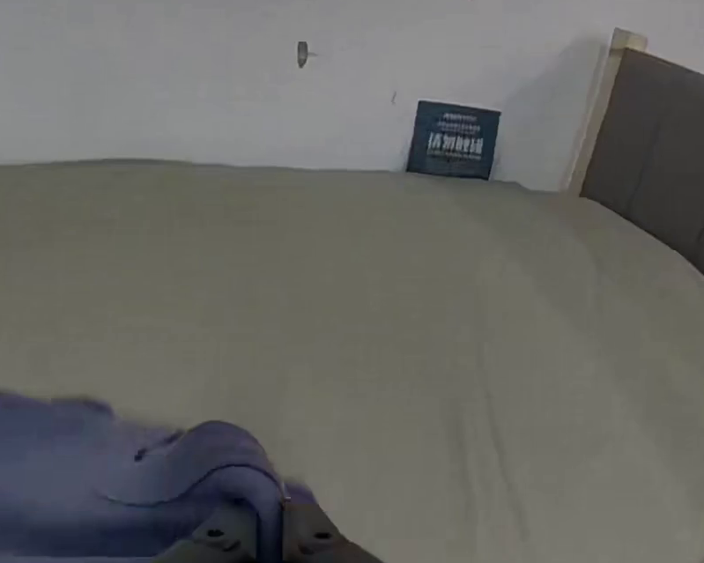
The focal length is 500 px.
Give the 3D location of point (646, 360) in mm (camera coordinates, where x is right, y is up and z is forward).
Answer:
(316, -82, 478)

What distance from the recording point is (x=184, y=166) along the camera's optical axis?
0.751 m

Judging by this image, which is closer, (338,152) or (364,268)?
(364,268)

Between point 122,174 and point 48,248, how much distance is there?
0.788 feet

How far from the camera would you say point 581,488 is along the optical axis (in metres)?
0.338

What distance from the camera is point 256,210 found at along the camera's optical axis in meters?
0.645

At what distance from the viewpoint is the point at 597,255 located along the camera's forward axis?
2.202 feet

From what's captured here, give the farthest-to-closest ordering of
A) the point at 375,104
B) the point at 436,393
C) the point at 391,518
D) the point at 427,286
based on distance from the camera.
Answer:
the point at 375,104, the point at 427,286, the point at 436,393, the point at 391,518

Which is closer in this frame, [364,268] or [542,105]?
[364,268]

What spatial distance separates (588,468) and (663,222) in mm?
546

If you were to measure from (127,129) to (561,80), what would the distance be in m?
0.817

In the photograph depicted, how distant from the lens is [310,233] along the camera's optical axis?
60.9 centimetres

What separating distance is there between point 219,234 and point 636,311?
0.513m

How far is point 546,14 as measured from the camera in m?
0.816

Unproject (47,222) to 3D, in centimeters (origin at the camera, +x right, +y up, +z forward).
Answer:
(-37.0, 7.4, 53.2)

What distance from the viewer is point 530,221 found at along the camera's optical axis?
0.750 metres

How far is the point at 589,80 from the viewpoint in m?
0.902

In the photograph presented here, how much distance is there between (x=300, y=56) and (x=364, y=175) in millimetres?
226

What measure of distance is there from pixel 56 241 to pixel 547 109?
89.5cm

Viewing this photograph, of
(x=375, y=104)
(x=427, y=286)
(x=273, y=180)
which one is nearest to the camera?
(x=427, y=286)

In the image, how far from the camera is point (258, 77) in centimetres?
77.2

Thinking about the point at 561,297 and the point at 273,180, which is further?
the point at 273,180

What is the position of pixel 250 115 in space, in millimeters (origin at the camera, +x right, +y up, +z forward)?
(-166, 281, 803)
